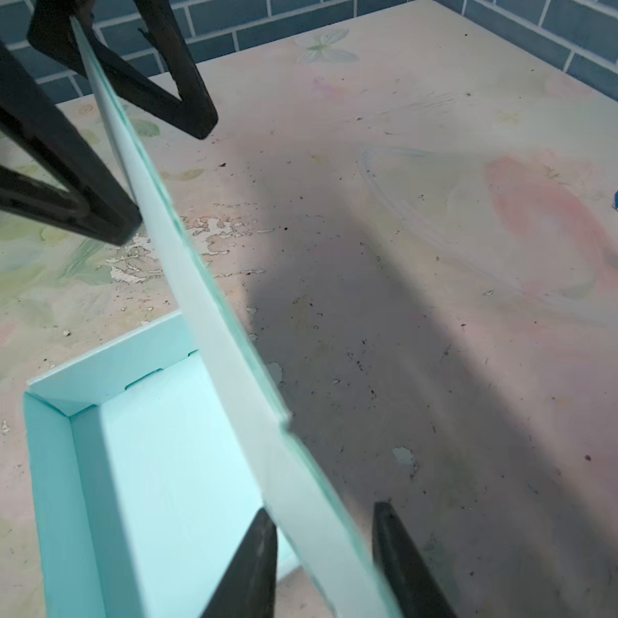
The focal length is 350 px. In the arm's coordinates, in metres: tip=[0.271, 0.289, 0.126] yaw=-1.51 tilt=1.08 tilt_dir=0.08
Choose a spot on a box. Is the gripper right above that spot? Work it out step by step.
Box: at (147, 500)
Going straight down, the gripper lands at: (326, 552)
Gap right in the picture ≈ -0.105 m
Gap up in the picture ≈ 0.025 m
Picture right, in the arm's axes = (cos(yaw), sin(yaw)) = (cos(-1.51), sin(-1.51)) = (0.061, -0.998)
Picture up, in the arm's axes = (-sin(yaw), cos(yaw)) = (0.998, 0.061)
Move = gap right * picture right + gap up * picture up = -0.105 * (0.061, -0.998) + 0.025 * (0.998, 0.061) = (0.019, 0.106) m
Goal = tip + move = (0.271, 0.289) + (0.019, 0.106) = (0.290, 0.395) m
Length of the move = sqrt(0.019^2 + 0.106^2) = 0.108 m
Lined up (within 0.02 m)? 0.108 >= 0.02, so no
